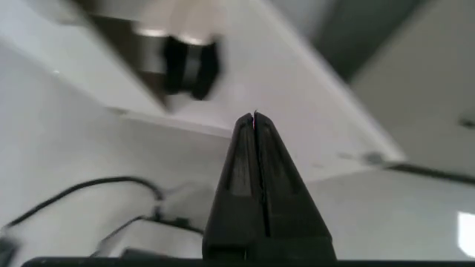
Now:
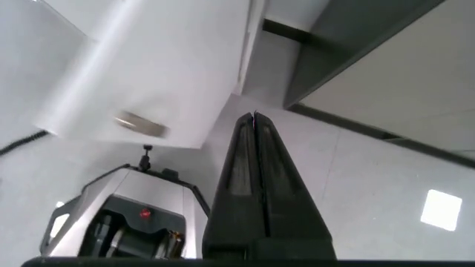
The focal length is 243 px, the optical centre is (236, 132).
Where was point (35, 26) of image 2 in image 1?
[61, 101]
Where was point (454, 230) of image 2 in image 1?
out of view
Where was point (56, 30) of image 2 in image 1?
[78, 102]
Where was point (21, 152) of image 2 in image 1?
[44, 214]
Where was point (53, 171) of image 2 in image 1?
[72, 230]
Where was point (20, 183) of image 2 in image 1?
[42, 245]
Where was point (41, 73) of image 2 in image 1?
[64, 139]
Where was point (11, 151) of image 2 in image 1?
[35, 214]
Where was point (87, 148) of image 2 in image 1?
[104, 205]
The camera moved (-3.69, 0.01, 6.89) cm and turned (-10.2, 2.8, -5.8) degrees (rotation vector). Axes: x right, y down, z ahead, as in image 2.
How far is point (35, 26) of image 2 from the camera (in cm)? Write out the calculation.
Match in image 1: (61, 101)
Lens distortion: small
Corrected for the turn = (61, 101) rotated by (10.2, -2.8, 5.8) degrees = (40, 33)
Disparity in y = 33 - 26 = 7 px, too small to triangulate
Depth: about 91.9 cm
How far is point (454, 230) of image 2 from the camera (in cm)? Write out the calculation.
Match in image 1: out of view, so can't triangulate
Depth: about 108.7 cm
